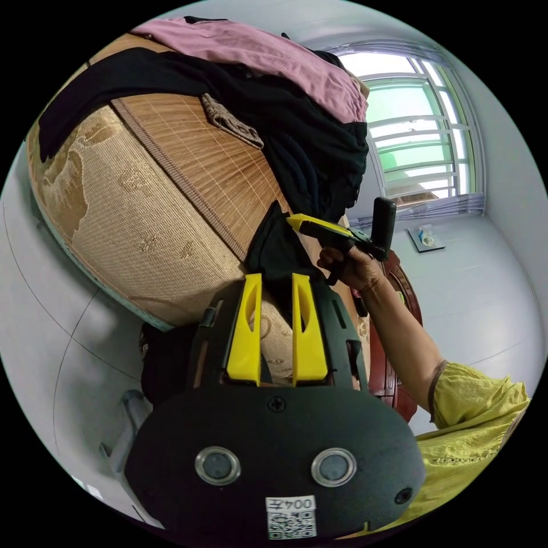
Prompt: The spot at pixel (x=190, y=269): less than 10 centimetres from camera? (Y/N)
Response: N.

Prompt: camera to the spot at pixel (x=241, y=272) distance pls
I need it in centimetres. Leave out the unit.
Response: 26.2

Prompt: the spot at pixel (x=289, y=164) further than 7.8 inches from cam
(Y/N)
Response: Y.

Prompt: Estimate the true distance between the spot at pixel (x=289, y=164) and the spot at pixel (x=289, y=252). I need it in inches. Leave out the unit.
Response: 11.7

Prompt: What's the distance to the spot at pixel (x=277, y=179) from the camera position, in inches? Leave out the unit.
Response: 17.5

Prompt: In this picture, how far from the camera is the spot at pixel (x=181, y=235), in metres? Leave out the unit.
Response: 0.191

